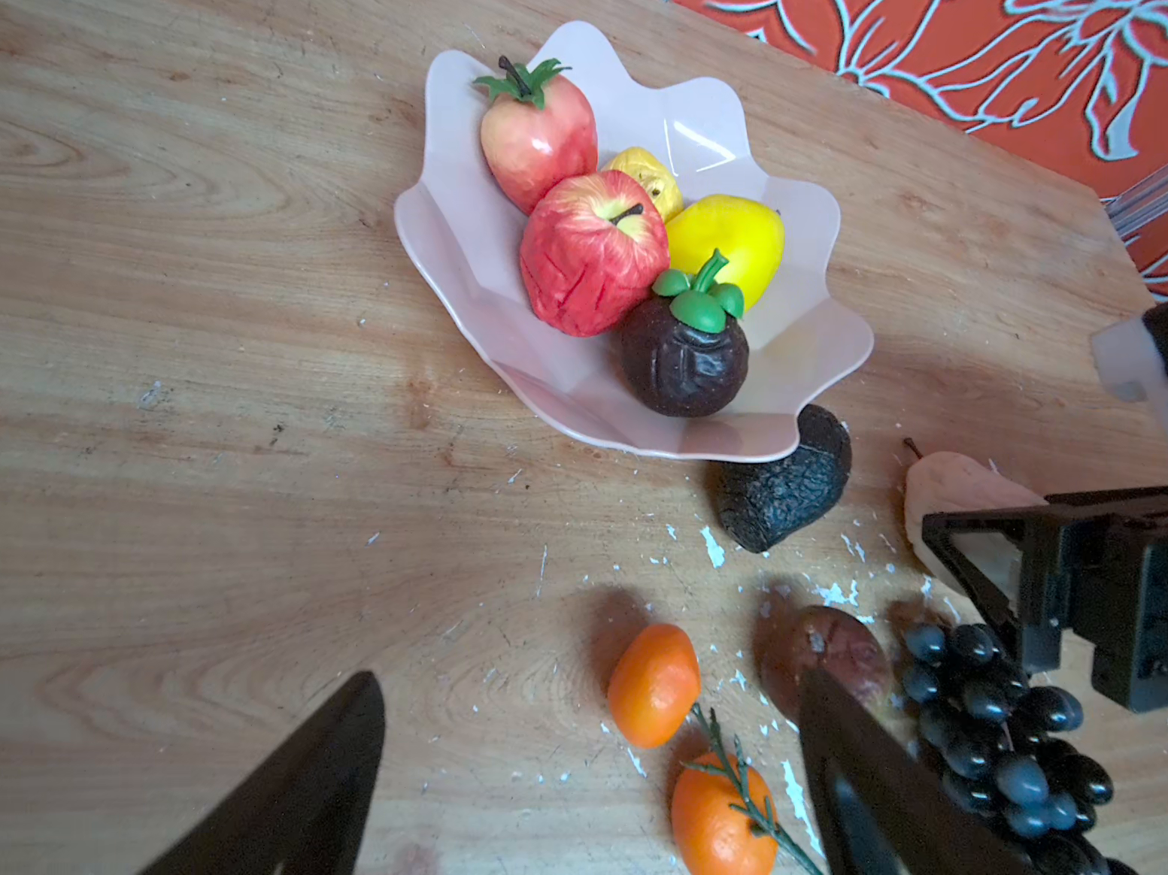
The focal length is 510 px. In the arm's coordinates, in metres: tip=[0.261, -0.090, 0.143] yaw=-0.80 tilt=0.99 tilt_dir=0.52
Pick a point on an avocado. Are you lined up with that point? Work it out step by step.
Avocado: at (774, 497)
Going straight down, the gripper lands at: (473, 691)
Offset right in the image ≈ 0.129 m
Offset up in the image ≈ 0.077 m
Image right, in the arm's axes = (cos(yaw), sin(yaw)) = (cos(-0.80), sin(-0.80)) = (0.697, -0.717)
Image up, in the arm's axes = (-sin(yaw), cos(yaw)) = (0.717, 0.697)
Move = offset right * image right + offset up * image up = 0.129 * (0.697, -0.717) + 0.077 * (0.717, 0.697) = (0.145, -0.039) m
Target = tip + move = (0.261, -0.090) + (0.145, -0.039) = (0.406, -0.129) m
Length of the move = sqrt(0.145^2 + (-0.039)^2) = 0.150 m
Lined up (within 0.02 m)? 0.150 >= 0.02, so no
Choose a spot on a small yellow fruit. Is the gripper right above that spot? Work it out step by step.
Small yellow fruit: at (648, 177)
Going straight down, the gripper lands at: (473, 691)
Offset right in the image ≈ 0.061 m
Offset up in the image ≈ 0.228 m
Image right, in the arm's axes = (cos(yaw), sin(yaw)) = (cos(-0.80), sin(-0.80)) = (0.697, -0.717)
Image up, in the arm's axes = (-sin(yaw), cos(yaw)) = (0.717, 0.697)
Move = offset right * image right + offset up * image up = 0.061 * (0.697, -0.717) + 0.228 * (0.717, 0.697) = (0.206, 0.115) m
Target = tip + move = (0.261, -0.090) + (0.206, 0.115) = (0.467, 0.025) m
Length of the move = sqrt(0.206^2 + 0.115^2) = 0.236 m
Lined up (within 0.02 m)? 0.236 >= 0.02, so no
